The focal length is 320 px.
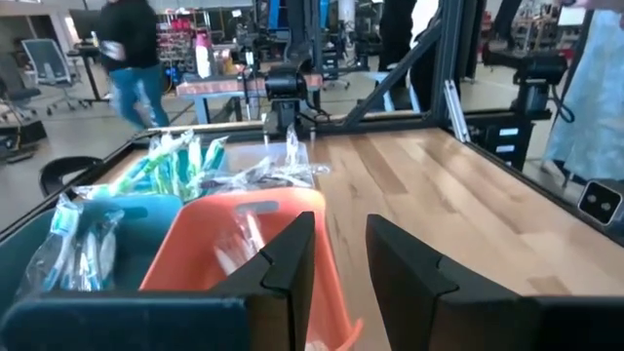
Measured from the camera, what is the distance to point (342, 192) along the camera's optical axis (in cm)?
49.0

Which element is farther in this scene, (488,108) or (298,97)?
(488,108)

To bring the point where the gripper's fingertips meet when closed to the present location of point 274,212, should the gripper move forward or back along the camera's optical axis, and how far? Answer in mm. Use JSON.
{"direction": "forward", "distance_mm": 237}

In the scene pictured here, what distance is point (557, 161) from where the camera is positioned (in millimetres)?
2555

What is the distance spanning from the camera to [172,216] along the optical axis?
0.35 m

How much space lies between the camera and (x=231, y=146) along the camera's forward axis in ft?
2.42

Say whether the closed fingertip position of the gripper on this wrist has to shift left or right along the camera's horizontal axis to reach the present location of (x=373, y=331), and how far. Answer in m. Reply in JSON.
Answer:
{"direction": "right", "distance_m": 0.040}

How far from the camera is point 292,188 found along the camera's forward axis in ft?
1.12

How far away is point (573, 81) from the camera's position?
2193 millimetres

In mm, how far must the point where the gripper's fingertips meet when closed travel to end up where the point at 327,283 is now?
191

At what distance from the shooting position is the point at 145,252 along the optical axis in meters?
0.36

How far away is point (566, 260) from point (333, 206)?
27.3 centimetres

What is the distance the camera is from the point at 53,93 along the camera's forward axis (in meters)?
4.75

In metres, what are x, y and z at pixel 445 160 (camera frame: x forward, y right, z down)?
(0.582, 0.242, -0.033)

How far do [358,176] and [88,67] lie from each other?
560.5 cm

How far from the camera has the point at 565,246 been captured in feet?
1.15

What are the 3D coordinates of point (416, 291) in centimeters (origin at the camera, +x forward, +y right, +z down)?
(6.7, 2.2, 2.4)

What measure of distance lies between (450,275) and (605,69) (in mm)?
2764

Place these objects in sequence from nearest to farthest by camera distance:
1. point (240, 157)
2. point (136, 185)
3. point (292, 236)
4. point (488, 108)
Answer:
1. point (292, 236)
2. point (136, 185)
3. point (240, 157)
4. point (488, 108)

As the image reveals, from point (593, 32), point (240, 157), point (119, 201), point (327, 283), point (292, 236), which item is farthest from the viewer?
point (593, 32)

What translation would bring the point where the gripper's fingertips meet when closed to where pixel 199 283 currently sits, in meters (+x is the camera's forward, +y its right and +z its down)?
(0.191, -0.120, 0.081)

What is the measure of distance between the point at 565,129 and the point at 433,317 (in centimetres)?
304.7

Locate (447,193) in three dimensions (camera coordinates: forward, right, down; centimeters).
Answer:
(47.2, 19.9, 2.3)

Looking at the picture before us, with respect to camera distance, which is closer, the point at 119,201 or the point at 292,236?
the point at 292,236

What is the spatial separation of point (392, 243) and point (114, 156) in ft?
2.37

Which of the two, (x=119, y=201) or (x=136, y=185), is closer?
(x=119, y=201)

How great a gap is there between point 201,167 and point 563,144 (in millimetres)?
2925
